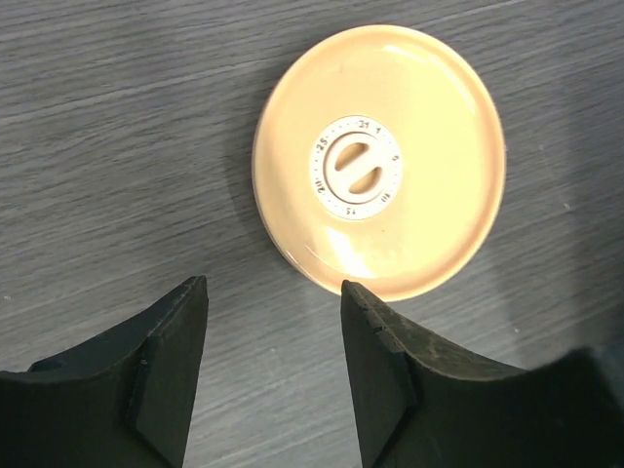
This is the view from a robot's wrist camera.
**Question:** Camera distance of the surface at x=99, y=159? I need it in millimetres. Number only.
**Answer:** 159

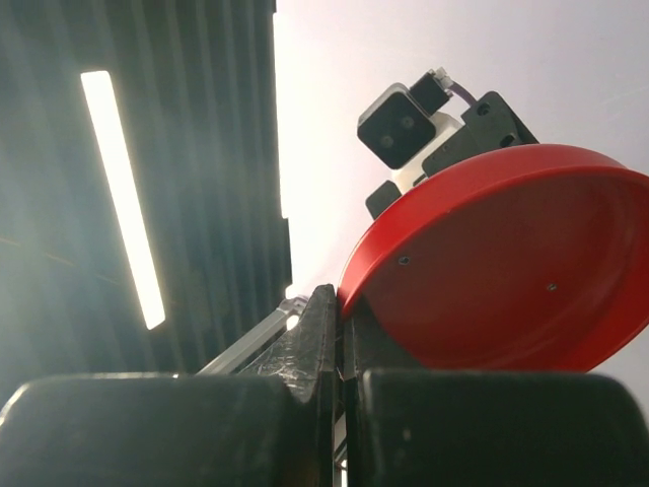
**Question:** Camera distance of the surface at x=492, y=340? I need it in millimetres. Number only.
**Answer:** 171

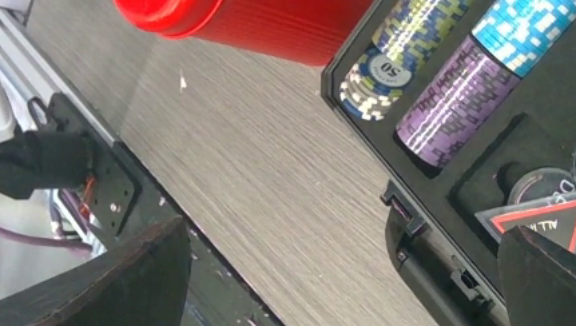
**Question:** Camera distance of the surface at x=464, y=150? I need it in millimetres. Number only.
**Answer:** 318

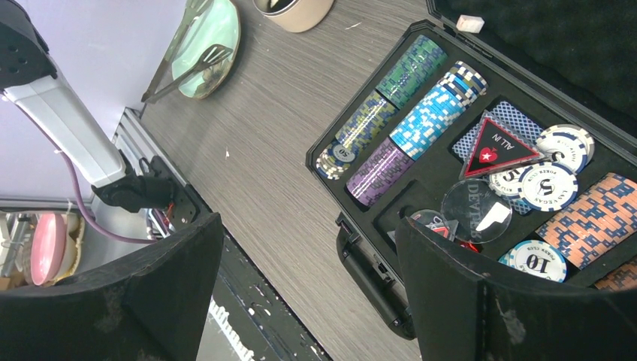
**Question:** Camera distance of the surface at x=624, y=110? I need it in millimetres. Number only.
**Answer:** 241

